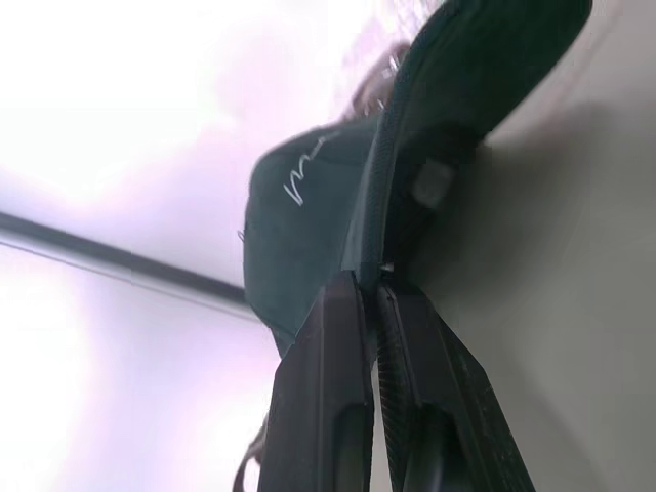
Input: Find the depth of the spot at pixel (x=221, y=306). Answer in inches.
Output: 34
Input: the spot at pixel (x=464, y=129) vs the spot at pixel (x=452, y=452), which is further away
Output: spot at pixel (x=464, y=129)
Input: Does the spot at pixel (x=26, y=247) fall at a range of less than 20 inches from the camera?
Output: No.
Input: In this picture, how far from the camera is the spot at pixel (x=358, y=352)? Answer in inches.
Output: 3
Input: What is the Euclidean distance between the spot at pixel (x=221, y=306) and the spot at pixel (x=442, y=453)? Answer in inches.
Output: 33
